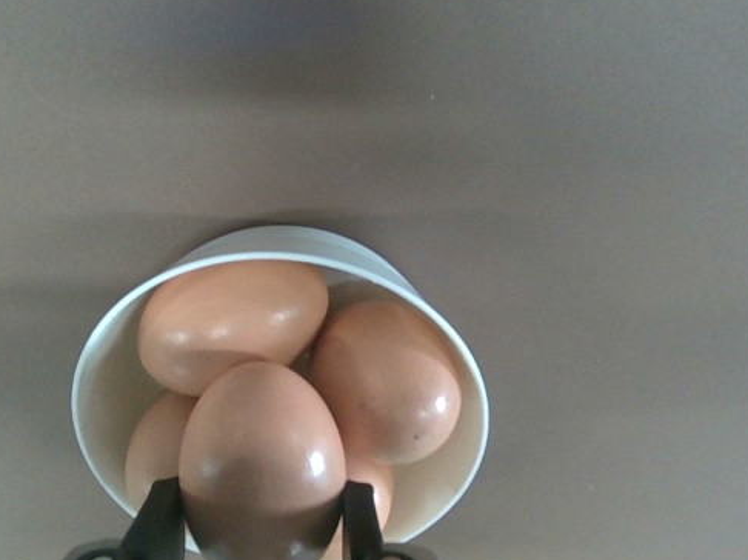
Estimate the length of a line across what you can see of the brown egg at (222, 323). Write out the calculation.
Physical size ≈ 5.7 cm
Endpoints: (138, 353), (326, 287)
Size in the image = √((326 - 138)² + (353 - 287)²) = 199 px
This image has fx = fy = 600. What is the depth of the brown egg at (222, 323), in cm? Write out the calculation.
Depth = focal length · physical size / size in the image = 600 · 5.7 / 199 = 17.2 cm
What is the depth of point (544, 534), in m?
0.257
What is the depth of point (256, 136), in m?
0.175
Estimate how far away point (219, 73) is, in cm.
16.7
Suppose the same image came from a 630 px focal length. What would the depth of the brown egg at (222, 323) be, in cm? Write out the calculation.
Depth = focal length · physical size / size in the image = 630 · 5.7 / 199 = 18.0 cm
